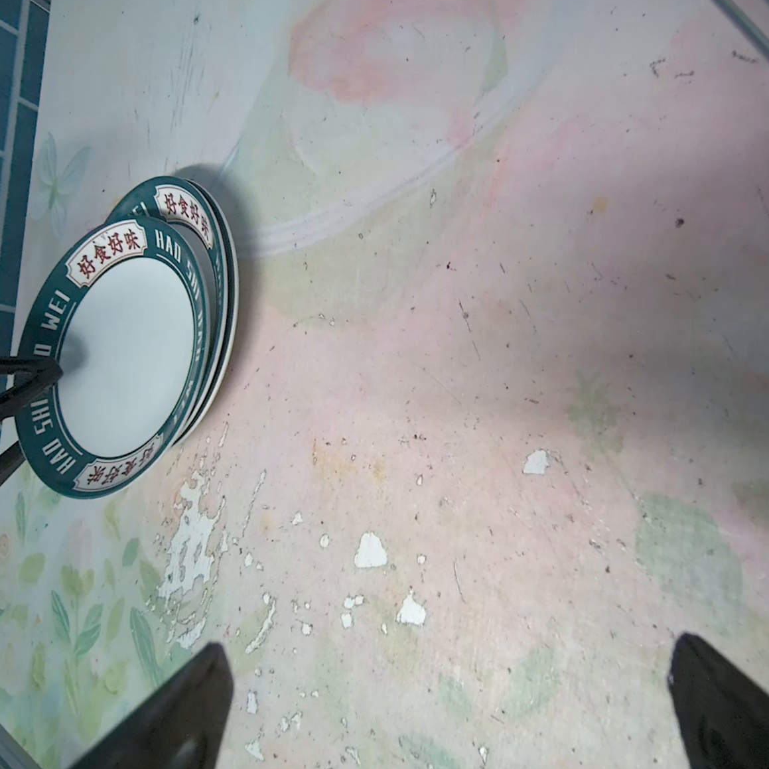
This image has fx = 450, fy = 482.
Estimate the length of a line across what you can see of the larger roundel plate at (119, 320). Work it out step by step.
Real size ≈ 18.1 cm
Opposite edges: (65, 494), (160, 221)
Size in the image = sqrt((160 - 65)^2 + (494 - 221)^2) = 289 px
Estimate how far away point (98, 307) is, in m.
0.329
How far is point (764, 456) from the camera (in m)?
0.159
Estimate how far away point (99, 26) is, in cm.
41.3
